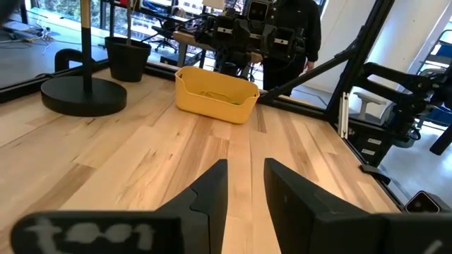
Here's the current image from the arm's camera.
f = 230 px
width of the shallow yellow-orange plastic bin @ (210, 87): 7.4 inches
